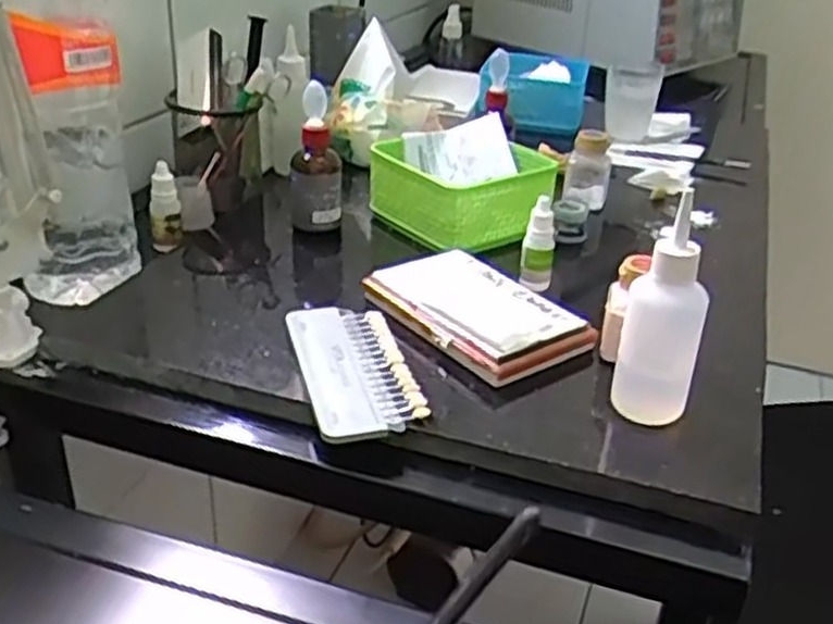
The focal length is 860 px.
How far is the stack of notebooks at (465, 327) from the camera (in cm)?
62.3
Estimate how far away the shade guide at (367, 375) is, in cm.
56.4
